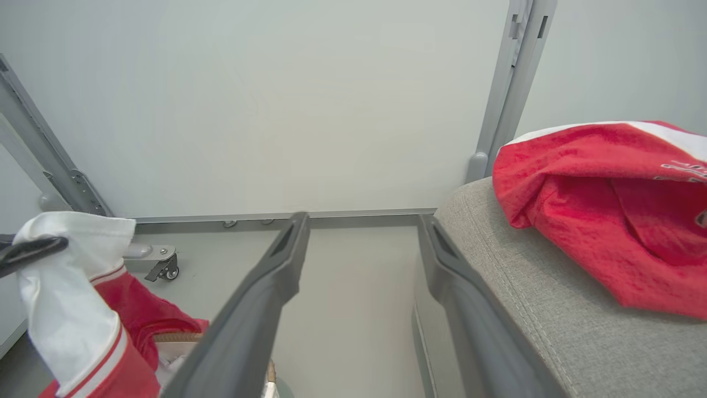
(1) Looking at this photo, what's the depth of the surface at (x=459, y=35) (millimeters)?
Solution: 478 mm
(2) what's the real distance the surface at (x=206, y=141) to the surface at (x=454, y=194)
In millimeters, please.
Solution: 529 mm
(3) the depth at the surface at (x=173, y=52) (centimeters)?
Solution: 48.9 cm
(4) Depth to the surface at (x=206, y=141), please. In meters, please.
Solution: 0.596 m
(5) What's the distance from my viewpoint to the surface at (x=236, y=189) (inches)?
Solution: 26.5 in
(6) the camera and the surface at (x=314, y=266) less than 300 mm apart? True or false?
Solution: False
